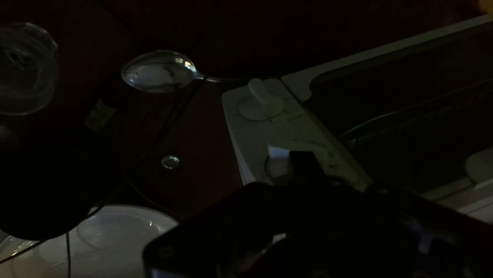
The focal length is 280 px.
Let me know whether the spoon exceeds 0.08 metres in width.
a. No b. Yes
a
how long is the thing, the spoon
a. 0.035 metres b. 0.060 metres
b
Which is nearer in depth, the spoon or the white plate?
a. the white plate b. the spoon
b
